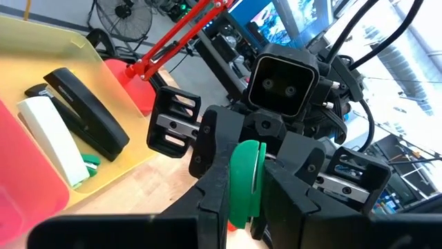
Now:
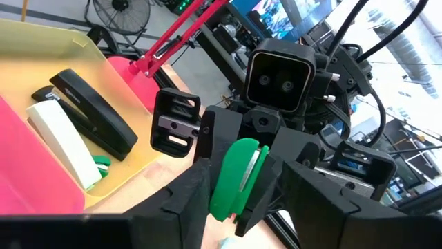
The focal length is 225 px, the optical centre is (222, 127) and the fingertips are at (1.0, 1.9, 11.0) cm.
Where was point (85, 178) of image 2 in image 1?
[72, 175]
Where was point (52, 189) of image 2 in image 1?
[35, 185]
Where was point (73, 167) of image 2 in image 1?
[61, 164]
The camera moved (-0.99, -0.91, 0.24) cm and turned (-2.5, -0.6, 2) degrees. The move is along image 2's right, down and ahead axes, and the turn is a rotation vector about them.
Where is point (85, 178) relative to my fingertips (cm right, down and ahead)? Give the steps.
Match in image 1: (72, 175)
Lens distortion: small
Without the rotation = (72, 175) rotated by (2.5, 0.6, -2) degrees = (78, 170)
Parallax in y = 170 - 178 = -8 px, too small to triangulate
Depth by eye ≈ 27.1 cm
Right of the camera ≈ -16.7 cm
Down from the camera ≈ 6.2 cm
From the fingertips = (right, down, depth) - fingertips = (-16.7, 6.2, 27.1) - (1.0, 1.9, 11.0) = (-17.7, 4.3, 16.1) cm
Would closing now pinch that exact spot? no
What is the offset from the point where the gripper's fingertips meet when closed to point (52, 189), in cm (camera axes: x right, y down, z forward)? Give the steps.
Match in image 1: (35, 185)
Lens distortion: small
Without the rotation = (35, 185) rotated by (2.5, 0.6, -2) degrees = (43, 180)
Parallax in x = 43 - 52 = -9 px, too small to triangulate
Depth by eye ≈ 23.0 cm
Right of the camera ≈ -17.7 cm
Down from the camera ≈ 6.5 cm
From the fingertips = (right, down, depth) - fingertips = (-17.7, 6.5, 23.0) - (1.0, 1.9, 11.0) = (-18.7, 4.6, 12.0) cm
Would closing now pinch that exact spot? no
